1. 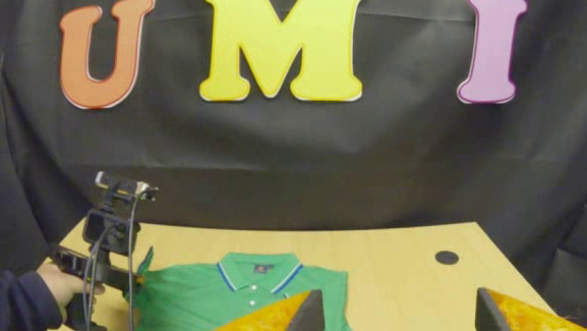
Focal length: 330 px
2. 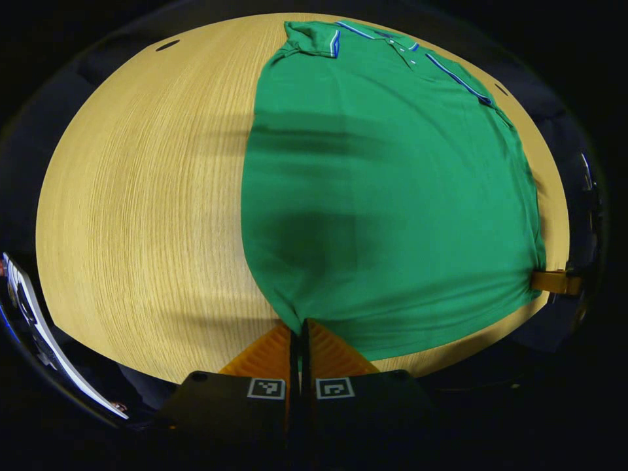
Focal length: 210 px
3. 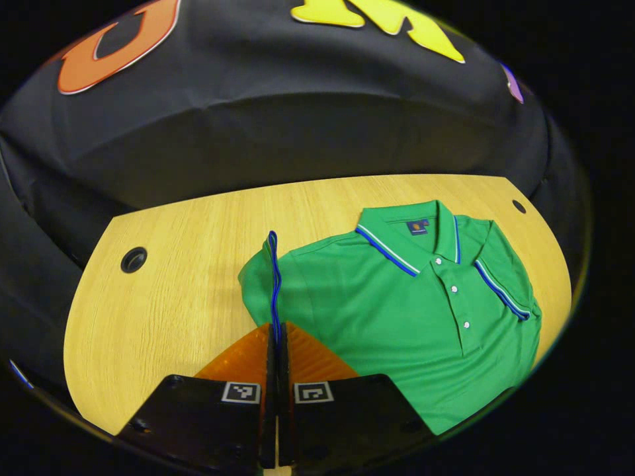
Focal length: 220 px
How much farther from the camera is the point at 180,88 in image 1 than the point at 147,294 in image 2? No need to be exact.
574 mm
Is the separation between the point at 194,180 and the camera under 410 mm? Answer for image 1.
no
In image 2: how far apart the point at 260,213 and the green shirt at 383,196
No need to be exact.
89 mm
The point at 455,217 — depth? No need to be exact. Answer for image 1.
761 mm
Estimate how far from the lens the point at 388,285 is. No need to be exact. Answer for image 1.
573 mm
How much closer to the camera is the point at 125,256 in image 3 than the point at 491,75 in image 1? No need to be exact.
367 mm
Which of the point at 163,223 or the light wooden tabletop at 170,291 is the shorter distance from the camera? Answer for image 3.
the light wooden tabletop at 170,291
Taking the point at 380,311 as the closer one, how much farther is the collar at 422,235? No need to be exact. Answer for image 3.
76 mm
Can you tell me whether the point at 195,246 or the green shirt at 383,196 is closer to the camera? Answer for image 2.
the point at 195,246
